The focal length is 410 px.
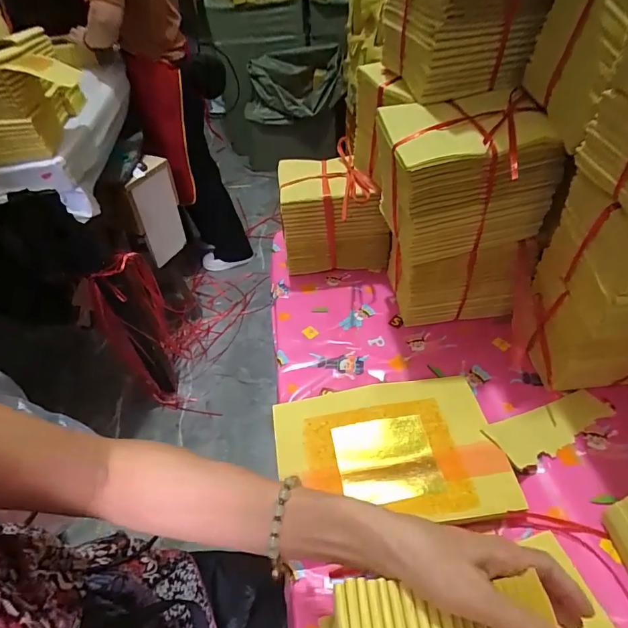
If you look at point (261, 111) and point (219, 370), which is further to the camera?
point (261, 111)

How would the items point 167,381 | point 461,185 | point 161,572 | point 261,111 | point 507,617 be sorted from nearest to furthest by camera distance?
point 507,617 < point 461,185 < point 161,572 < point 167,381 < point 261,111

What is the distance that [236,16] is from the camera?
2.03 metres

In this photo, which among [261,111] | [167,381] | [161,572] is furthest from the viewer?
[261,111]

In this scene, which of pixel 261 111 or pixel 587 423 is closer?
pixel 587 423

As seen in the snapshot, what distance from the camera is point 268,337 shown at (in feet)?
5.11

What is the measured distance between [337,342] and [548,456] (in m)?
0.28

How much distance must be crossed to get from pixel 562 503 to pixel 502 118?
39.1 centimetres

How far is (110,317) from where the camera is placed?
119.5 cm

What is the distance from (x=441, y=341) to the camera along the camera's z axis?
554mm

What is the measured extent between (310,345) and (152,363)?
34.25 inches

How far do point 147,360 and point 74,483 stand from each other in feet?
3.41

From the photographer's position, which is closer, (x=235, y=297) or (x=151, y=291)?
(x=151, y=291)

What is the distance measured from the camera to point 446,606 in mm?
239

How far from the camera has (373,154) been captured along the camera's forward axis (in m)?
0.55

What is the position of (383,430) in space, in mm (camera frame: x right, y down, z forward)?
(76, 128, 444)

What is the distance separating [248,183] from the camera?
235.4cm

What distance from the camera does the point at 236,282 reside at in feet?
5.95

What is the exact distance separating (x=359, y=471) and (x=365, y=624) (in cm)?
17.0

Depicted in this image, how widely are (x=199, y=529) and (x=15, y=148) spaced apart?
891mm

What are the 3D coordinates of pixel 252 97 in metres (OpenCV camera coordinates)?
(-0.333, -1.174, 2.254)

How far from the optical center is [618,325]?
1.241 ft

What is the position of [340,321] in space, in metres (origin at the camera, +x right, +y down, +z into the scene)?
(0.038, 0.011, 0.584)
